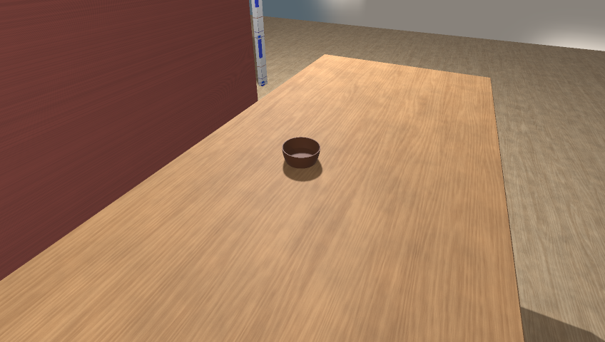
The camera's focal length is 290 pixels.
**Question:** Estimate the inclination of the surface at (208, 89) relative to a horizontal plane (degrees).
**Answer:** 90

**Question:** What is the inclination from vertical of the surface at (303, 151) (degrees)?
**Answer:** 88

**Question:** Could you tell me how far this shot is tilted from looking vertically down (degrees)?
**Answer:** 52

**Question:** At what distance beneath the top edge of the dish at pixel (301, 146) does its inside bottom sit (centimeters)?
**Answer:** 2

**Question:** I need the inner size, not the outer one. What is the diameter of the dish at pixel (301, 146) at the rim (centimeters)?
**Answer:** 6

